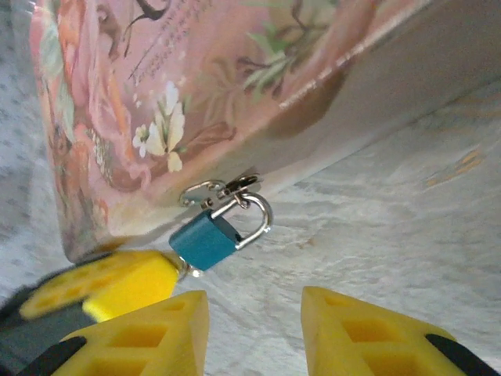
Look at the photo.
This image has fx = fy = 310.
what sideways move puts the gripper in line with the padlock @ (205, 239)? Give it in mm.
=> left by 21 mm
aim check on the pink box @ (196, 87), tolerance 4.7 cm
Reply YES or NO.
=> NO
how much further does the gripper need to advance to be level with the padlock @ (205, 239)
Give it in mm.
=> 43 mm
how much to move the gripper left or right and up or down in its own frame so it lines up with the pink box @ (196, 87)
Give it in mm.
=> left by 19 mm and up by 59 mm
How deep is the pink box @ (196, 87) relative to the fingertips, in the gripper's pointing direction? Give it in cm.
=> 3.6 cm
